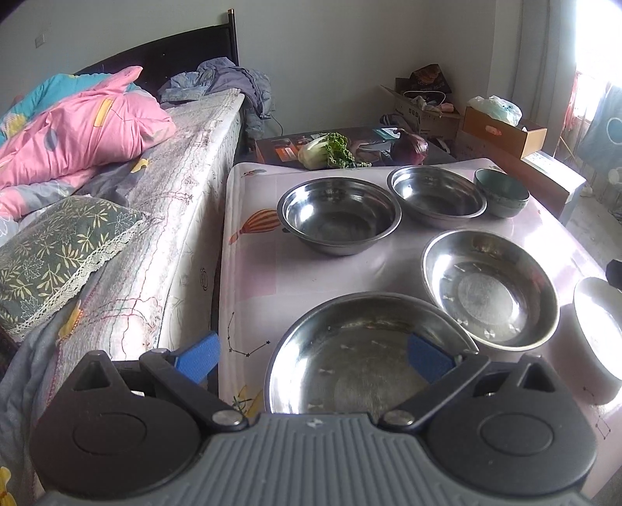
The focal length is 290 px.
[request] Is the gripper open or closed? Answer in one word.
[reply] Open
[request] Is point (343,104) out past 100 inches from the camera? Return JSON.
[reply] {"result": false}
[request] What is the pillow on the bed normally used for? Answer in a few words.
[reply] Resting your head
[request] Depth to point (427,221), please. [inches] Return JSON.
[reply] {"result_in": 15.8}
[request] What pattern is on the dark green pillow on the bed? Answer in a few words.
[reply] Leaves and flowers
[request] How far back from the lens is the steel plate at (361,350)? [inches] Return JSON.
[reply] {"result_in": 10.9}
